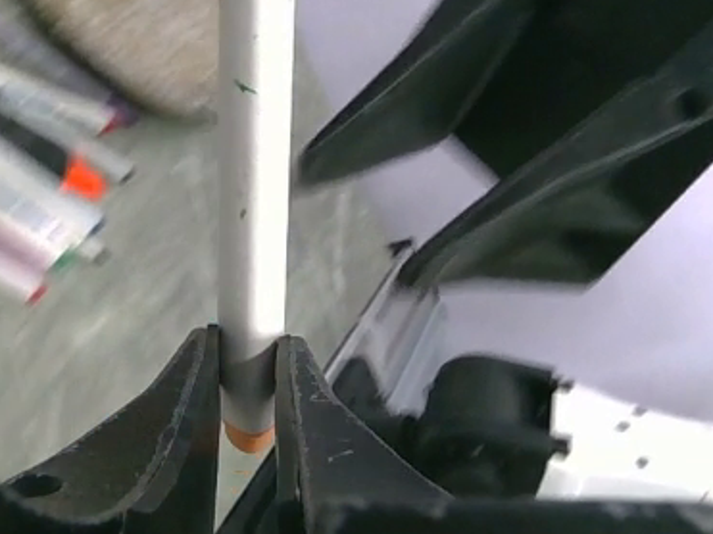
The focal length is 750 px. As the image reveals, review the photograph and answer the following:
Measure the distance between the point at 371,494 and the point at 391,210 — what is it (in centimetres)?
65.2

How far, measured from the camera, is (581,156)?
0.18 metres

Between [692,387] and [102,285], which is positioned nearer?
[102,285]

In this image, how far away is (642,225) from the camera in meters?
0.21

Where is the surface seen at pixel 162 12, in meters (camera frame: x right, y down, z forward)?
(-0.118, -0.155, 0.447)

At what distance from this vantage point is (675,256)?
676 millimetres

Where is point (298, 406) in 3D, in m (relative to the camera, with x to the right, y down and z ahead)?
(-0.008, 0.019, 0.103)

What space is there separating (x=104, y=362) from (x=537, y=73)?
0.23 metres

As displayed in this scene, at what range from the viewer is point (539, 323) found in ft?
2.44

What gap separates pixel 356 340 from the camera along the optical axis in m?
0.58

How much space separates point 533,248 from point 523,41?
6.5 centimetres

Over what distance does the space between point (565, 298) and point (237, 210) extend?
63.3 centimetres

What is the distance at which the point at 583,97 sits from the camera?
0.731ft

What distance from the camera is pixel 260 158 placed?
12.6 cm

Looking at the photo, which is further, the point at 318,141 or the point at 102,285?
the point at 102,285

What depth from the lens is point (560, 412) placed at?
0.42 meters

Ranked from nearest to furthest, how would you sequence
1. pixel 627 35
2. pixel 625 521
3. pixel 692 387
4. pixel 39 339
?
1. pixel 625 521
2. pixel 627 35
3. pixel 39 339
4. pixel 692 387

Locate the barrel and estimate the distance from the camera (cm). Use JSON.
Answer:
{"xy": [258, 141], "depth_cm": 12.5}
